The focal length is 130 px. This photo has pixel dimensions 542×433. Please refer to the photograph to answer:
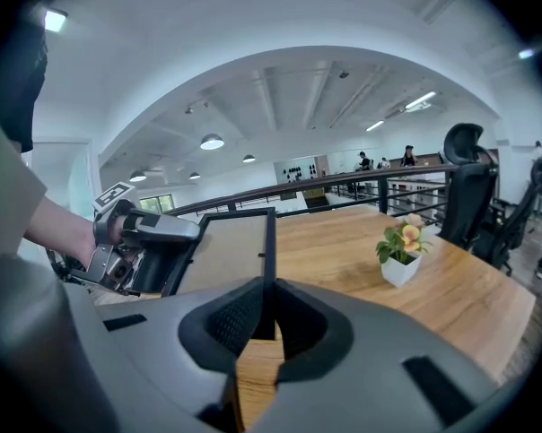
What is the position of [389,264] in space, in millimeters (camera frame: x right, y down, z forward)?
(251, 104, 225)

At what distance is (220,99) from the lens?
2.53 meters

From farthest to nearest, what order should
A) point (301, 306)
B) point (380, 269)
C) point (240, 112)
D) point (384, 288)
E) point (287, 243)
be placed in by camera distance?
point (240, 112) → point (287, 243) → point (380, 269) → point (384, 288) → point (301, 306)

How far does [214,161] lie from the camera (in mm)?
5280

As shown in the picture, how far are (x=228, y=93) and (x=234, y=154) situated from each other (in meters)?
2.83

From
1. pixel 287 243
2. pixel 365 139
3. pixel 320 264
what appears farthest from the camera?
pixel 365 139

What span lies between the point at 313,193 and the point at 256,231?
5905 mm

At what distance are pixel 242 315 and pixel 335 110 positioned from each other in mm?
5691

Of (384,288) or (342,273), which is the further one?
(342,273)

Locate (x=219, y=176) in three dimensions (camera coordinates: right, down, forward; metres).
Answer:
(-2.270, -1.775, 5.599)

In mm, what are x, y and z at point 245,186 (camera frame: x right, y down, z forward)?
(-1095, -1309, 5658)

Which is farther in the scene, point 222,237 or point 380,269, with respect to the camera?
point 380,269

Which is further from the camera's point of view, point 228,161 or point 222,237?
point 228,161

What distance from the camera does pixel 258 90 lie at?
8.445 ft

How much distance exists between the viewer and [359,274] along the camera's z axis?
0.29 meters

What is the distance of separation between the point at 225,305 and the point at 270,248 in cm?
7.7

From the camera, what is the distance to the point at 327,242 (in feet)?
1.60

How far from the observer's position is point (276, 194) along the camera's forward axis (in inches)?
40.02

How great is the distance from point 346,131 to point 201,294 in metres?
6.50

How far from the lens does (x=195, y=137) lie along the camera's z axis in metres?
3.64

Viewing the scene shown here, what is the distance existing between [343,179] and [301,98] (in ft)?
12.53

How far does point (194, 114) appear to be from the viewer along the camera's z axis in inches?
103.25

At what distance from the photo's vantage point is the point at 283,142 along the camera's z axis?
16.478 feet
